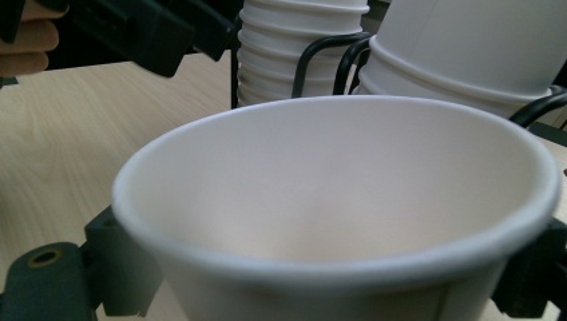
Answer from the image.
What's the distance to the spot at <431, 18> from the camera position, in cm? 11.8
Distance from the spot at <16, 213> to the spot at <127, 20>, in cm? 18.0
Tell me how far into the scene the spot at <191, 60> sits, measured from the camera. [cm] 48.2
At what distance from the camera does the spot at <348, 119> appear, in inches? 3.7
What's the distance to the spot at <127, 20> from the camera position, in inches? 4.0
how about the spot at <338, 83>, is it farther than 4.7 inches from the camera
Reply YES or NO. YES
